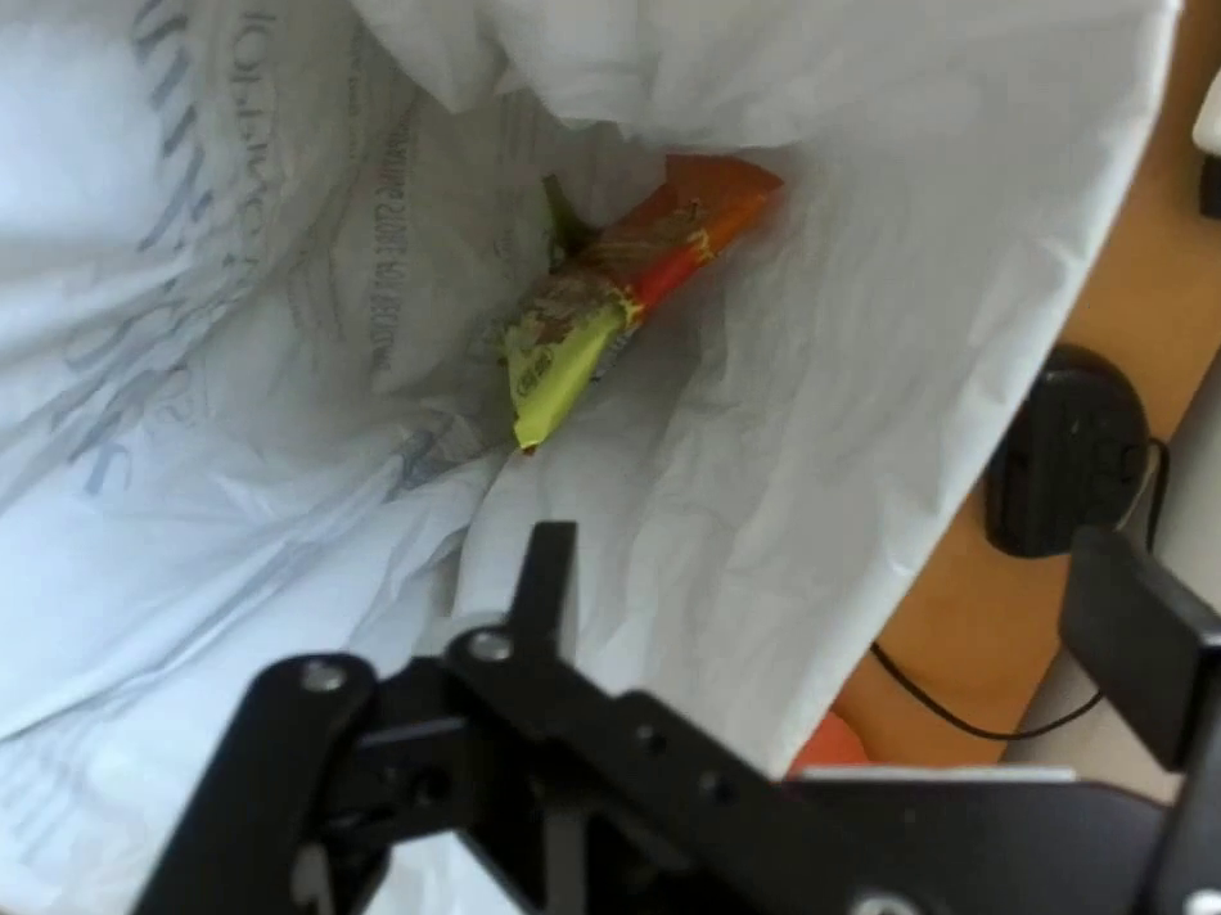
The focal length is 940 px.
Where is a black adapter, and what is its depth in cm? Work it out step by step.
Pixel: (1068, 450)
Edge pixels: (1021, 558), (1124, 373)
Size in pixels = √((1124 - 1021)² + (558 - 373)²) = 212 px
Real size ≈ 9.7 cm
Distance = focal length × real size / size in pixels = 940 × 9.7 / 212 = 43.0 cm
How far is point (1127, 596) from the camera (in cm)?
14.1
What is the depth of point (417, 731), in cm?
11.0
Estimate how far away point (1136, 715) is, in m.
0.14
